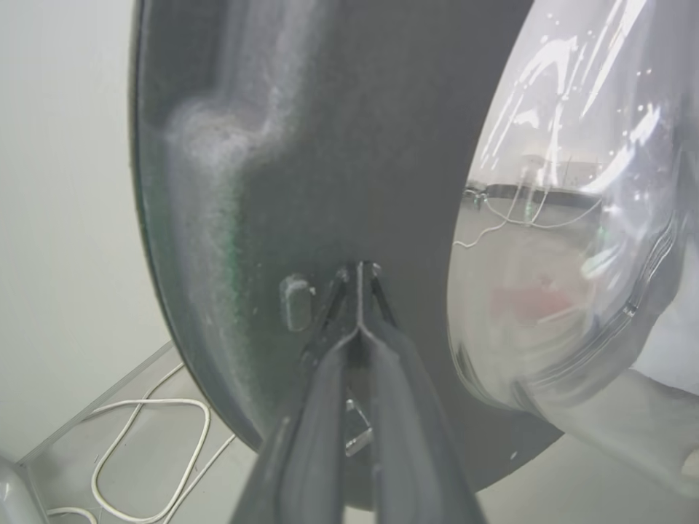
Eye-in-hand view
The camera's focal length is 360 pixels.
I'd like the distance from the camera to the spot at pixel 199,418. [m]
0.760 m
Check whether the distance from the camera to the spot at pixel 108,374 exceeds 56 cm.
yes
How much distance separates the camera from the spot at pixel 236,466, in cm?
64.8 cm
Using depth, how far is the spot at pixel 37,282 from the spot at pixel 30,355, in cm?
13.9 cm
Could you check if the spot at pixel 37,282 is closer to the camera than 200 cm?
yes
